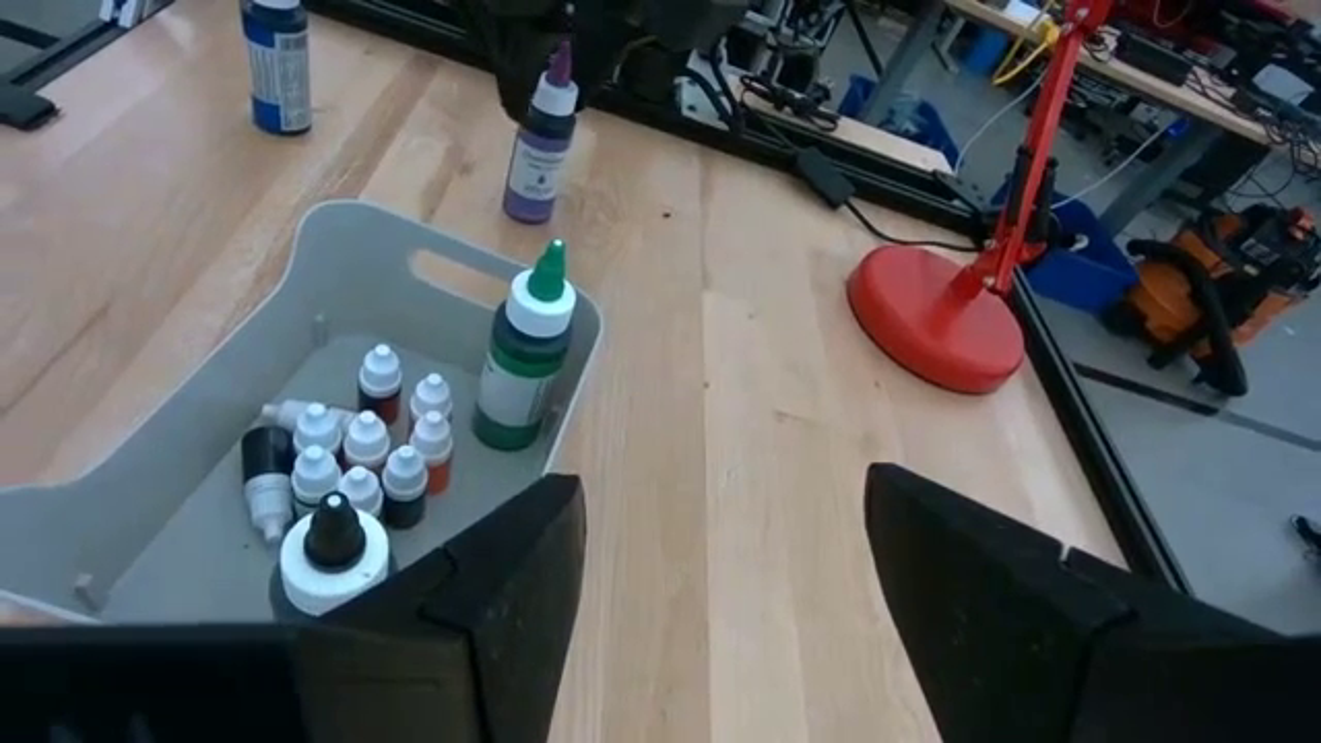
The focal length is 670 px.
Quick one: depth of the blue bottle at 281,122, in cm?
42.0 cm.
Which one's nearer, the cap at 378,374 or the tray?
The tray.
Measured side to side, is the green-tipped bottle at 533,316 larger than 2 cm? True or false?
True.
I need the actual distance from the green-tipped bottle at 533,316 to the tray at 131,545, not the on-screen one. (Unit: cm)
16.6 cm.
